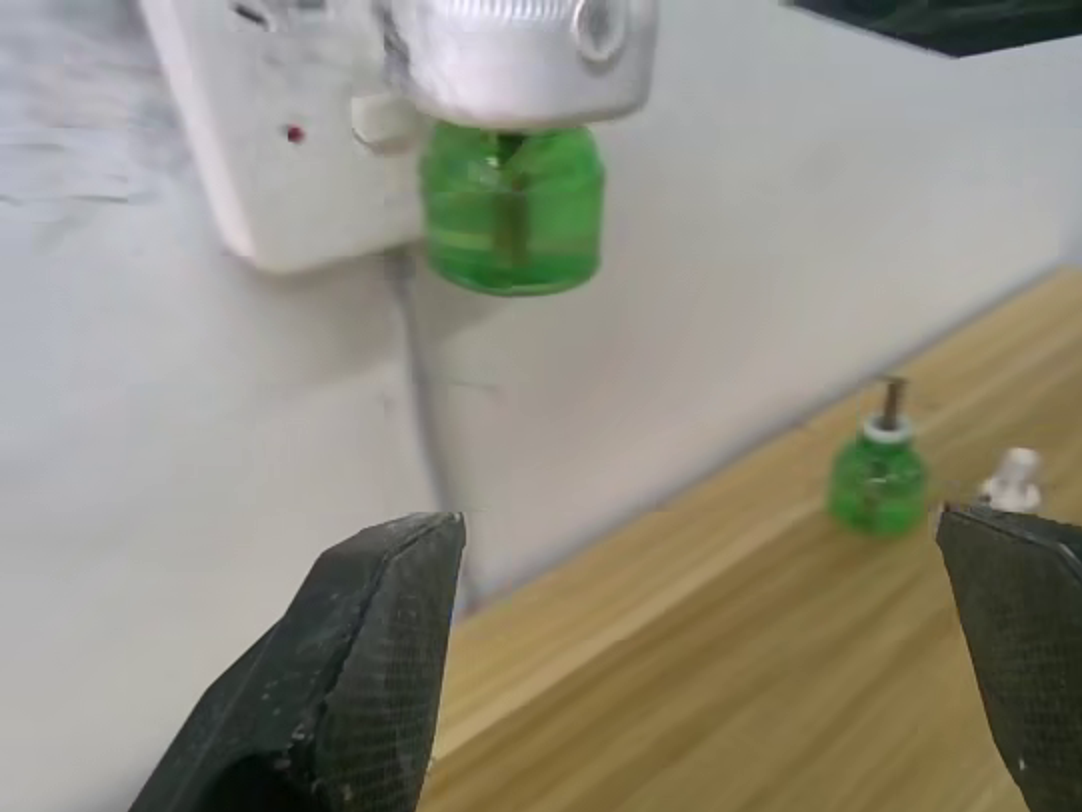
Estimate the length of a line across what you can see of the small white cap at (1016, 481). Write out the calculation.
Real size ~ 2.3 cm
Endpoints: (985, 481), (1037, 481)
Size in pixels = 1037 - 985 = 52 px
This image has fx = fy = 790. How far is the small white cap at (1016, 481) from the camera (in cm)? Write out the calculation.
Depth = focal length * real size / size in pixels = 790 * 2.3 / 52 = 34.9 cm
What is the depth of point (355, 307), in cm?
23.8
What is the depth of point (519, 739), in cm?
28.9
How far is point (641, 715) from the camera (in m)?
0.296
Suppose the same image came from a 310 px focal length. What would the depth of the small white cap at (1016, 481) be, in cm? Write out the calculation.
Depth = focal length * real size / size in pixels = 310 * 2.3 / 52 = 13.7 cm
